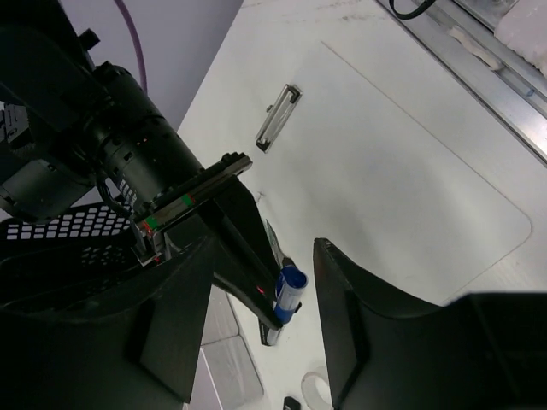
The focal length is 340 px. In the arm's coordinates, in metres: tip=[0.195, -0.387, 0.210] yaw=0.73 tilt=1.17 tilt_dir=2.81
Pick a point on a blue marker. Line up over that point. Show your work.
Blue marker: at (291, 285)
Where the gripper would land: (452, 235)
Gap right in the image ≈ 0.002 m
Gap up in the image ≈ -0.018 m
Image right, in the arm's axes = (cos(yaw), sin(yaw)) = (cos(0.73), sin(0.73)) = (0.745, 0.667)
Image up, in the arm's axes = (-sin(yaw), cos(yaw)) = (-0.667, 0.745)
Move = gap right * image right + gap up * image up = 0.002 * (0.745, 0.667) + (-0.018) * (-0.667, 0.745) = (0.013, -0.012) m
New position = tip + move = (0.195, -0.387) + (0.013, -0.012) = (0.208, -0.399) m
Distance to move = sqrt(0.013^2 + (-0.012)^2) = 0.018 m
Lined up before the move (within 0.02 m)? 0.018 < 0.02, so yes
